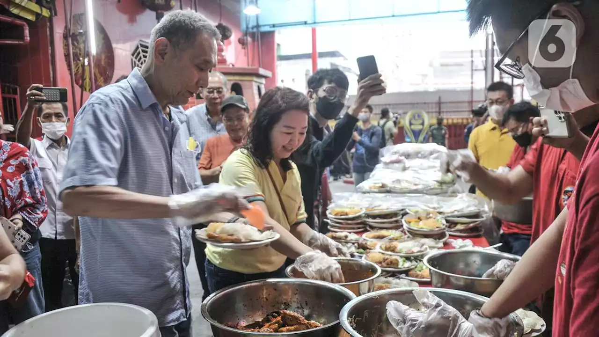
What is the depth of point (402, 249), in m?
2.248
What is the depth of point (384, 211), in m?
3.090
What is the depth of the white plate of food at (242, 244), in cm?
166.6
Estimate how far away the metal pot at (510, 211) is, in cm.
259.0
